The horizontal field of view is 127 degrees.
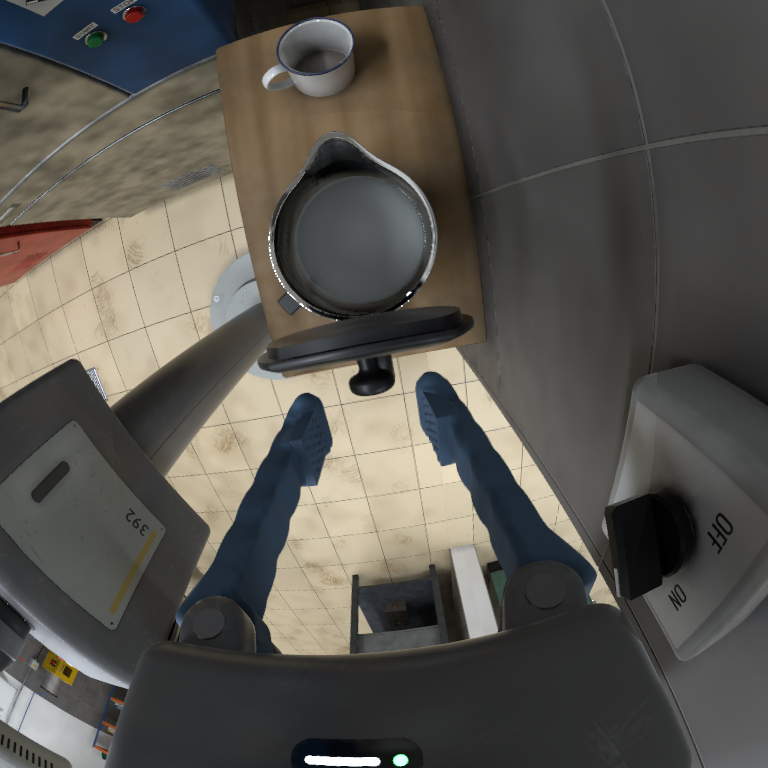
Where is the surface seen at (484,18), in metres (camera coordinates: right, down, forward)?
(0.089, -0.323, 0.174)

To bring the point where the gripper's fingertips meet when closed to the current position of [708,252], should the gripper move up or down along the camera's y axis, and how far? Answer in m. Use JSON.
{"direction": "up", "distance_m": 0.069}

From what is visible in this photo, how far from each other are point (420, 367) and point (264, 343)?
69.2 cm

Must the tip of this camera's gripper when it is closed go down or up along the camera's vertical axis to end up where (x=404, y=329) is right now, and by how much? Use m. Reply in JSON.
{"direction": "up", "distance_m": 0.038}

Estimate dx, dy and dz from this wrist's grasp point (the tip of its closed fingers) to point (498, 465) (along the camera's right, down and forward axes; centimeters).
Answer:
(4.2, 1.1, -7.2)

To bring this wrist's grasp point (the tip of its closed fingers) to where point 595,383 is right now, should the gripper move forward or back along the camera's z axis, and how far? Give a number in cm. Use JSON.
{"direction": "forward", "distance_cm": 3.6}

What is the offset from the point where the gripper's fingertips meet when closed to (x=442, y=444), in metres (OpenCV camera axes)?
(0.030, 0.010, -0.035)

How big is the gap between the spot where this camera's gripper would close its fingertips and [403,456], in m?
1.503

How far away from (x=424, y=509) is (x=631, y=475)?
1.794 m

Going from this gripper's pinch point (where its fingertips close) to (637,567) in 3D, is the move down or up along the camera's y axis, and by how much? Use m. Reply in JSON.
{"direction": "down", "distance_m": 0.048}

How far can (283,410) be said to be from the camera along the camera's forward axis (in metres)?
1.519

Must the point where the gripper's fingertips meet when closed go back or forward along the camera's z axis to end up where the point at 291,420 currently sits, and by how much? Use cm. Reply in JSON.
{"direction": "back", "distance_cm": 1.8}

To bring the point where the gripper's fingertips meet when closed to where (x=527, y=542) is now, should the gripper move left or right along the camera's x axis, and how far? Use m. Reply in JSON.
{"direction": "right", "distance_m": 0.041}

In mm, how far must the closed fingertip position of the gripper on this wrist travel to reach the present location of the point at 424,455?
1515

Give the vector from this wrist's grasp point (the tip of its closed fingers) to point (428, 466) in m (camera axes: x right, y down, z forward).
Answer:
(0.225, 0.392, 1.493)

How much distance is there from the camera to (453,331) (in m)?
0.144

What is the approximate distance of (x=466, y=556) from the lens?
185.7 centimetres

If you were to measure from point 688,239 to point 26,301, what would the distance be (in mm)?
2491

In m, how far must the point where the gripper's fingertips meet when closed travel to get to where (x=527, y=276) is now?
0.215

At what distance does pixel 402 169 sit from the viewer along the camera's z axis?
1.252ft
